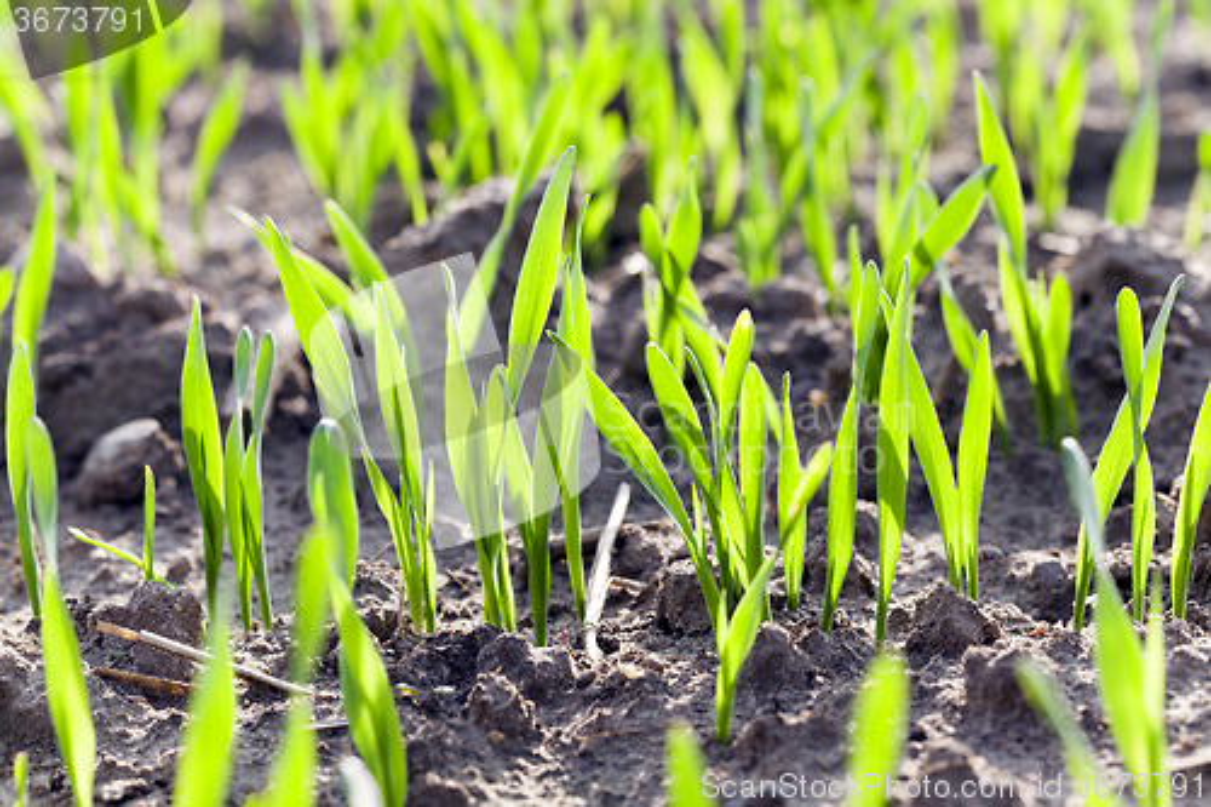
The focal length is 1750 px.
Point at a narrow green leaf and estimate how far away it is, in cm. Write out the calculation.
Location: (892, 449)
Edge pixels: (880, 643), (902, 284)
Size in pixels = sqrt((902 - 880)**2 + (643 - 284)**2) = 360 px
Physical size ~ 7.1 cm
Depth = focal length * physical size / size in pixels = 1750 * 7.1 / 360 = 34.5 cm
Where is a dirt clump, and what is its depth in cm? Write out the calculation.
Location: (151, 619)
Edge pixels: (85, 653), (199, 614)
Size in pixels = sqrt((199 - 85)**2 + (653 - 614)**2) = 120 px
Physical size ~ 2.6 cm
Depth = focal length * physical size / size in pixels = 1750 * 2.6 / 120 = 37.9 cm
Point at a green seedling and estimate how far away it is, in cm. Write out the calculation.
Location: (524, 342)
Edge pixels: (538, 643), (572, 153)
Size in pixels = sqrt((572 - 538)**2 + (643 - 153)**2) = 491 px
Physical size ~ 10.1 cm
Depth = focal length * physical size / size in pixels = 1750 * 10.1 / 491 = 36.0 cm
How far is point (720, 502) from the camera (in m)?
0.36
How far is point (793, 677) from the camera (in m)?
0.35
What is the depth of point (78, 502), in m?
0.48
